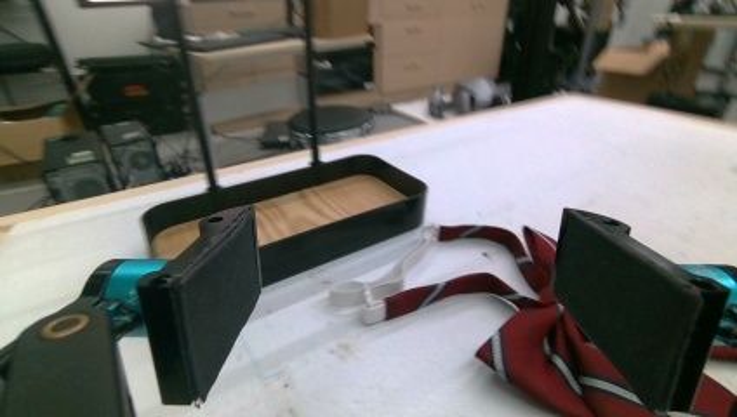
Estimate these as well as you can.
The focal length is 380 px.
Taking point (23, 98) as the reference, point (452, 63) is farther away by 87 centimeters.
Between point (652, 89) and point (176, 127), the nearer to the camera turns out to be point (652, 89).
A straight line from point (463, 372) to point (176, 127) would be 272 centimeters long.
